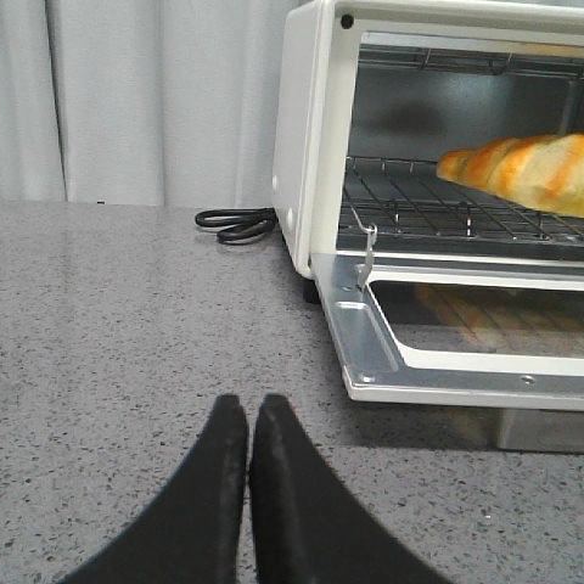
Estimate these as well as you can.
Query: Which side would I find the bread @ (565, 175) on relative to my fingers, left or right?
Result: right
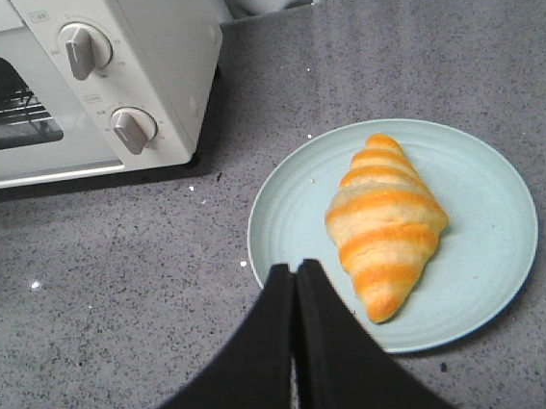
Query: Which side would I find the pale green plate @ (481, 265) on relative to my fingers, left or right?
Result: right
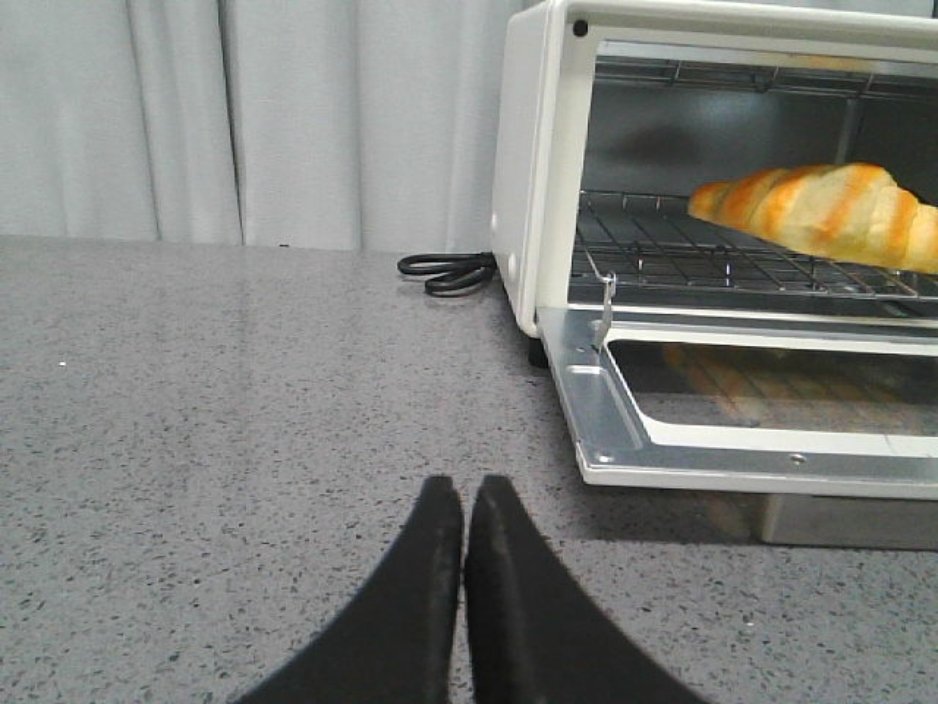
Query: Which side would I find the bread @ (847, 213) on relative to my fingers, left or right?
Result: right
